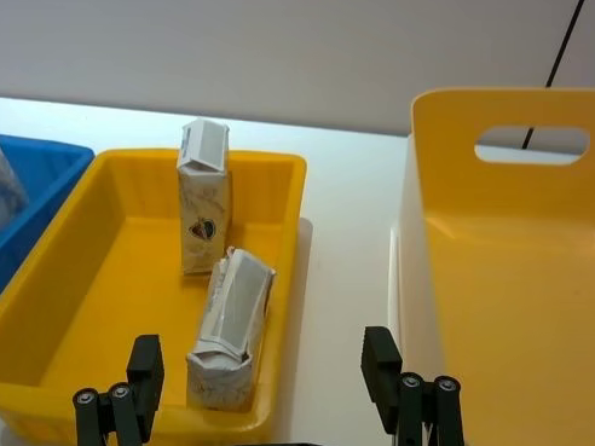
| the leaning box seen at (232, 325) max extent | 7.4 centimetres |
| depth of the leaning box seen at (232, 325) | 19.7 centimetres |
